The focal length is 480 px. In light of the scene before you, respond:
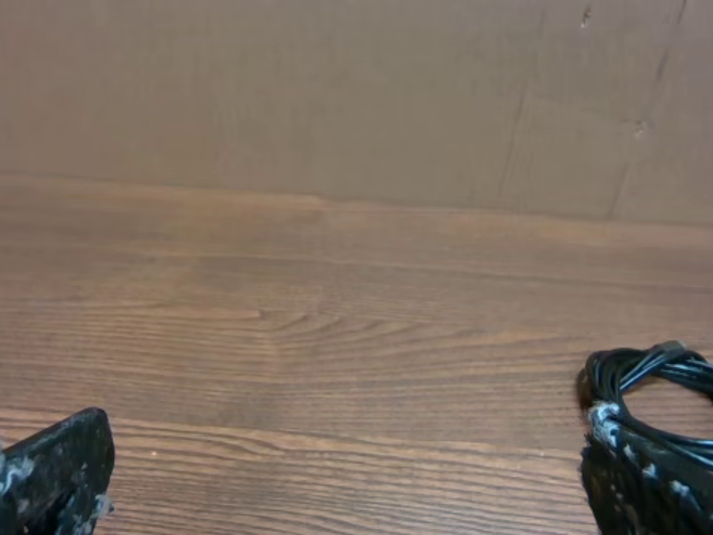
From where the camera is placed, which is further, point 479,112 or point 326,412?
point 479,112

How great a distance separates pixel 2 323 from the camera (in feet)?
1.223

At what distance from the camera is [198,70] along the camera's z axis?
0.558m

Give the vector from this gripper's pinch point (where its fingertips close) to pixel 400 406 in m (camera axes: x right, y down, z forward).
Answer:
(0.031, 0.060, 0.230)

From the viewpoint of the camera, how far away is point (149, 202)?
0.579m

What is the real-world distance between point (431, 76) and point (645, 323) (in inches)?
13.43

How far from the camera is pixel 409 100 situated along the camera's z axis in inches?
22.25

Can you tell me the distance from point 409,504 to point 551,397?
0.455 ft

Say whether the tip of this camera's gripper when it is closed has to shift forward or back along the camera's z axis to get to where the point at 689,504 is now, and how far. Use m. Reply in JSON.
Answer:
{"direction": "back", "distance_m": 0.029}

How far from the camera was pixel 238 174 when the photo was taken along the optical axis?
619mm

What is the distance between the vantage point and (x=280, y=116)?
0.580 metres

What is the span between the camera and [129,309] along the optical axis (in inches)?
15.64

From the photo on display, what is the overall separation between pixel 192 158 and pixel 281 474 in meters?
0.454

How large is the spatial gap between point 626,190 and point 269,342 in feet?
1.624

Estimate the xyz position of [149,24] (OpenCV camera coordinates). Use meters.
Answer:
(-0.232, -0.272, 0.537)

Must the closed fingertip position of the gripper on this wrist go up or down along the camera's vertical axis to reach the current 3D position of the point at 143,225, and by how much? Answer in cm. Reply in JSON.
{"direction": "up", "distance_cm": 8.0}

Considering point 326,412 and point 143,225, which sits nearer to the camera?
point 326,412

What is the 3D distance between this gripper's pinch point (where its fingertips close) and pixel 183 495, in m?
0.211

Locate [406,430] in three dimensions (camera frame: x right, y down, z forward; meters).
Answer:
(0.032, 0.104, 0.309)

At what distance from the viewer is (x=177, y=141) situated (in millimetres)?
601

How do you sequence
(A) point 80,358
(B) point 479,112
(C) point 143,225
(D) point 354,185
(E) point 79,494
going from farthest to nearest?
1. (D) point 354,185
2. (B) point 479,112
3. (C) point 143,225
4. (A) point 80,358
5. (E) point 79,494

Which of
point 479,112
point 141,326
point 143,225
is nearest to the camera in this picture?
point 141,326

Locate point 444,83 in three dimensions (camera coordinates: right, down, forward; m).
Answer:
(0.102, -0.211, 0.554)

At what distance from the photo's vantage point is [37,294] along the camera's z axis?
16.05 inches

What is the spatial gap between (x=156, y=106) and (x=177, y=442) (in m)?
0.439

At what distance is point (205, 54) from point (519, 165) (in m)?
0.395
